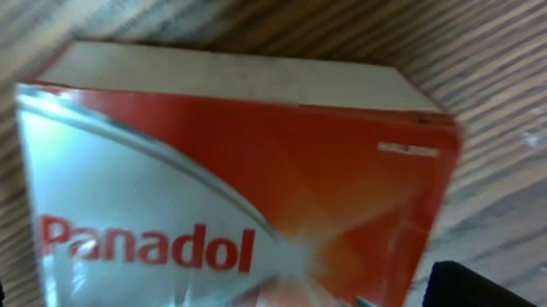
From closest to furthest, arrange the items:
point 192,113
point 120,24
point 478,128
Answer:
point 192,113
point 120,24
point 478,128

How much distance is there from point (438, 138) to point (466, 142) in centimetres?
4.2

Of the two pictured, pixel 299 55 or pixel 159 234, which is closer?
pixel 159 234

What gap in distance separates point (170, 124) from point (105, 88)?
0.012 metres

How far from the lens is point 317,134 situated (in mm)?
75

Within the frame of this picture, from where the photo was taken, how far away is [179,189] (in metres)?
0.076

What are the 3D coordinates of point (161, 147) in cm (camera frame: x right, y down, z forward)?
(-1.9, -0.1, 7.2)

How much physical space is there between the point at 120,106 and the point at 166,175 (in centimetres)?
1.4

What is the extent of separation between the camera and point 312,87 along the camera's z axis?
0.083m

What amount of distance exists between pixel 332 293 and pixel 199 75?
48 millimetres

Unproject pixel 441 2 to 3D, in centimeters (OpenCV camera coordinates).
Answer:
(3.5, -3.2, 9.8)

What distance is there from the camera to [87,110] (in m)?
0.068

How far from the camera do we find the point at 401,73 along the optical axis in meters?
0.101

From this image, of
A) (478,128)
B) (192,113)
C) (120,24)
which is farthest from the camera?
(478,128)

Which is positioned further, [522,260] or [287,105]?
[522,260]

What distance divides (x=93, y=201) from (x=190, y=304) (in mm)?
28

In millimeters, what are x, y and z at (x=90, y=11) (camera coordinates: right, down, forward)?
(-39, -30, 89)

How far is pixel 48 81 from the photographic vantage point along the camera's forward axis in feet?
0.220

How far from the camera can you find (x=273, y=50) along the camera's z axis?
3.86 inches

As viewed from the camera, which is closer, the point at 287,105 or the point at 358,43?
the point at 287,105

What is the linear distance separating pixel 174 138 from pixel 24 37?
4.8 cm

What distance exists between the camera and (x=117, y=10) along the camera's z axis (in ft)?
0.295

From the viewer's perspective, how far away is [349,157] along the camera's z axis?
0.077 m
